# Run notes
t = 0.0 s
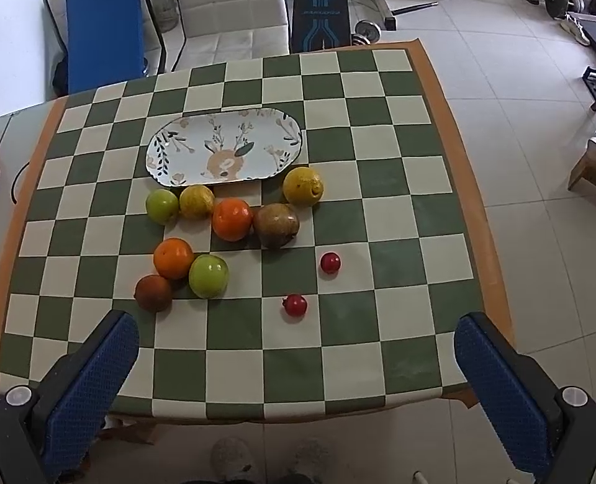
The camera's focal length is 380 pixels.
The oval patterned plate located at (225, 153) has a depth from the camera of 63.5 centimeters.
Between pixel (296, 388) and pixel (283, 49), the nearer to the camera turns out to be pixel (296, 388).
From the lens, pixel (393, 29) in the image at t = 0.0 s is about 184.6 centimeters away.
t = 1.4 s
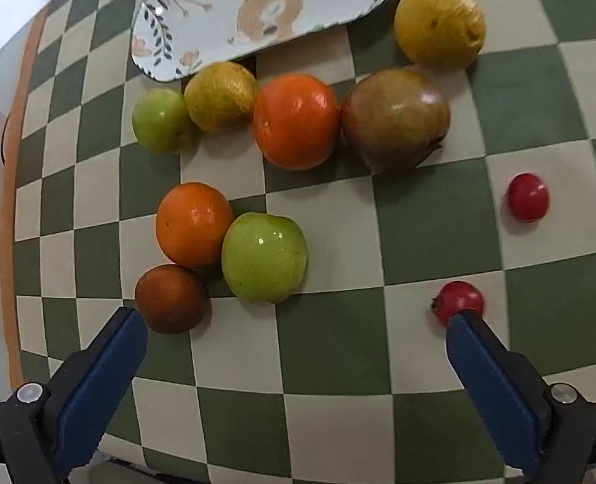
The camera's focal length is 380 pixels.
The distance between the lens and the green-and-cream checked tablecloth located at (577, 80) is 18.9 centimeters.
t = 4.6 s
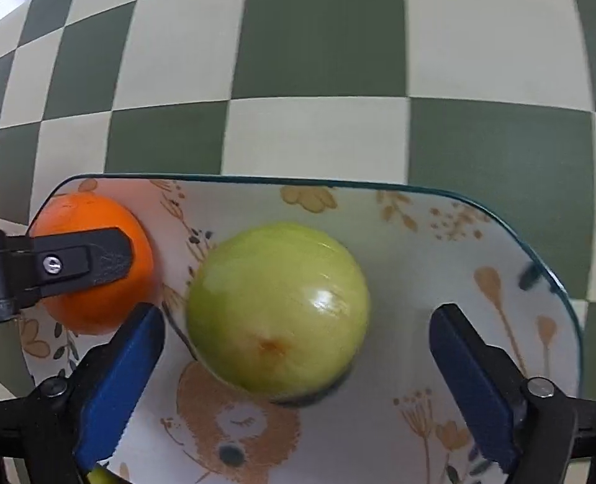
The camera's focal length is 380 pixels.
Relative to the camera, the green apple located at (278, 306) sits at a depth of 9.0 centimeters.
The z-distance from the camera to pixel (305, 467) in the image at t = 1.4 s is 24.8 centimeters.
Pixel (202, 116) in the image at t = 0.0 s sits 64.9 centimeters from the camera.
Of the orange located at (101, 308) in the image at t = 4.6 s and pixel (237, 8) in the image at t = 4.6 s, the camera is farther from pixel (237, 8) in the image at t = 4.6 s.
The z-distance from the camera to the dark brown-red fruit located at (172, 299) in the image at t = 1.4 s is 25.1 centimeters.
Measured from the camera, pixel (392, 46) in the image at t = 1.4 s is 23.9 centimeters away.
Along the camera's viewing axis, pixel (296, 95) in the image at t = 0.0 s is 69.2 centimeters out.
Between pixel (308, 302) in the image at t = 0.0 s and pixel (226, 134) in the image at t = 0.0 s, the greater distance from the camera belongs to pixel (226, 134) in the image at t = 0.0 s.
